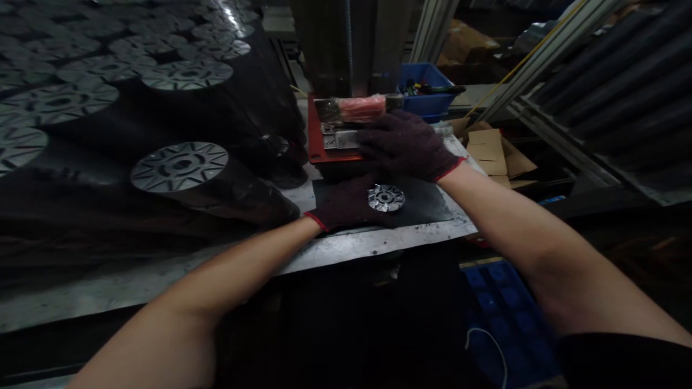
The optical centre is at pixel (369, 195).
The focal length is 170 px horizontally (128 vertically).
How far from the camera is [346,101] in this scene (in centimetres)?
23.7

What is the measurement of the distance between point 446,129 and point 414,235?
355 millimetres

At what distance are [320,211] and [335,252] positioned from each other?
0.107 m

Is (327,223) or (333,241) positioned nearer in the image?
(327,223)

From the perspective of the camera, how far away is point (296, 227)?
0.856 feet

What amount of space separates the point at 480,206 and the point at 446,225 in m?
0.127

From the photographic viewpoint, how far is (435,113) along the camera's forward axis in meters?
0.416

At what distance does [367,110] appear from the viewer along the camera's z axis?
250mm

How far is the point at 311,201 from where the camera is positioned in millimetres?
357

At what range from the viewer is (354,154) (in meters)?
0.280

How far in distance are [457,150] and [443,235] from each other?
29.7 centimetres

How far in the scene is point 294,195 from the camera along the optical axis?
0.364 metres

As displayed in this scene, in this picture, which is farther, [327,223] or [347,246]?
[347,246]

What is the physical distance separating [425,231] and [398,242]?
6.3 centimetres

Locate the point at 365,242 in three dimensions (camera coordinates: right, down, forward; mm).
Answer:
(-8, 117, 314)

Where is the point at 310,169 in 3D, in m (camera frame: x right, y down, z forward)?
(-0.139, -0.079, 0.396)

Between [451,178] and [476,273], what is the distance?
2.957ft

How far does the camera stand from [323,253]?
30.1cm

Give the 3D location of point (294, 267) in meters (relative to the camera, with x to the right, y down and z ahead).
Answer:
(-0.126, 0.161, 0.285)

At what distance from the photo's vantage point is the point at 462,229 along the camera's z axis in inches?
13.12
